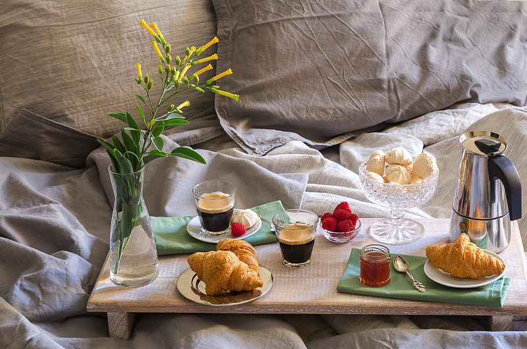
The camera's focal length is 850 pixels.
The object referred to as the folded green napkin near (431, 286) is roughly 0.25 meters long.
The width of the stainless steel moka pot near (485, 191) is 0.11 meters.
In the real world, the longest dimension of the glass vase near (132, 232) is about 0.18 meters.
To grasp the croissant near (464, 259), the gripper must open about 0.06 meters.
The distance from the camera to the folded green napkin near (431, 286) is 1.31 meters.
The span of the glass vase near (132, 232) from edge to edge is 0.06 meters.
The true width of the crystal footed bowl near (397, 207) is 0.11 meters.
